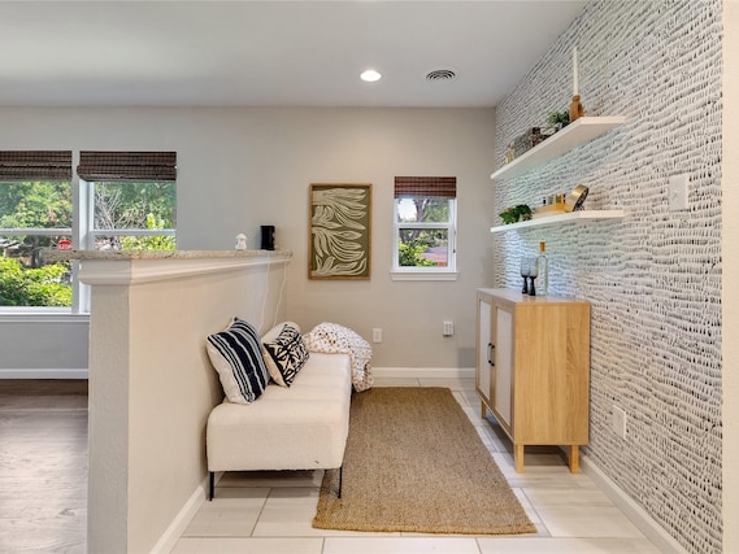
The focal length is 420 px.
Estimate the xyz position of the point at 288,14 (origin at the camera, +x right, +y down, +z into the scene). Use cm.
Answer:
(-45, -146, 233)

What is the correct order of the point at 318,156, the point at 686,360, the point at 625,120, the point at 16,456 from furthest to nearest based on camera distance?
the point at 318,156 → the point at 16,456 → the point at 625,120 → the point at 686,360

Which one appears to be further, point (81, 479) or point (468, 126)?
point (468, 126)

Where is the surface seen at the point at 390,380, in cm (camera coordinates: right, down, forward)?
(18, 92, 370)

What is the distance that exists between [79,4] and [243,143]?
159 cm

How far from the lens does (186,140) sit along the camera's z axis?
12.3 ft

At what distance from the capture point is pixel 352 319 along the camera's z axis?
12.4 feet

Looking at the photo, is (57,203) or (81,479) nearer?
(81,479)

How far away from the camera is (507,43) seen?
264 cm

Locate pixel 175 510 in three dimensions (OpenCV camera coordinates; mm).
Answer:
(-770, 931, 1658)

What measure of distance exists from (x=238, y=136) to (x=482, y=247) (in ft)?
7.97

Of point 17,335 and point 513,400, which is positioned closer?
point 513,400

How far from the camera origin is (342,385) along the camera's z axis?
7.26 ft

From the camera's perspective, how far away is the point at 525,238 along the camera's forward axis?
10.2ft

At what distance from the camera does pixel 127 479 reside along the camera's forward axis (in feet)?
4.30

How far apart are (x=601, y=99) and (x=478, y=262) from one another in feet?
6.19

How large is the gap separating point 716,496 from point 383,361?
8.62 feet

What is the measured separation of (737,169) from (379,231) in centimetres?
264

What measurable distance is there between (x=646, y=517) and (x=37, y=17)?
3.97 meters

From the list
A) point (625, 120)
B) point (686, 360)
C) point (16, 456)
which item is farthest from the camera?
point (16, 456)

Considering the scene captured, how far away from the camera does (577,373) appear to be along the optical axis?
85.2 inches

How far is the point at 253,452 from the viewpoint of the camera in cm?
184

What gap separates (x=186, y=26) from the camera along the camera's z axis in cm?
246
